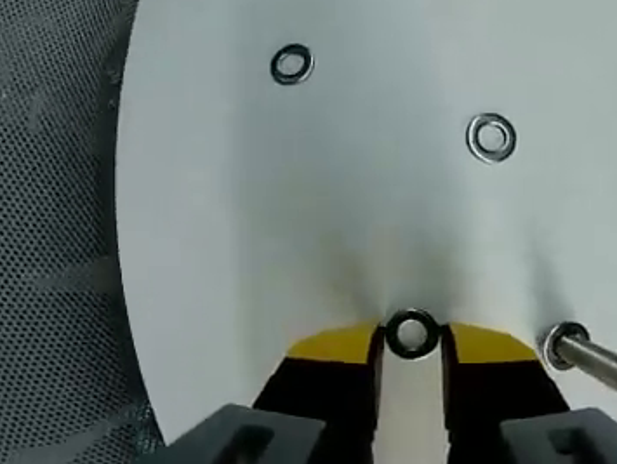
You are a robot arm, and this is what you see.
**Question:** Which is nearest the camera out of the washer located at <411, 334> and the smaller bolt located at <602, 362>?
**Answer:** smaller bolt

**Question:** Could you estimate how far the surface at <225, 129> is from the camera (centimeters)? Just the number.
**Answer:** 15.0

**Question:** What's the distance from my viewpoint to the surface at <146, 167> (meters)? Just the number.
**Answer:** 0.160

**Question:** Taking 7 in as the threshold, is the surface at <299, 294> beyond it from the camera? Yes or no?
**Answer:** no

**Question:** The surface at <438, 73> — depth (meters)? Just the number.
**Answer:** 0.128

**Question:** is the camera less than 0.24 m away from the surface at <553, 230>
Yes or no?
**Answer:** yes

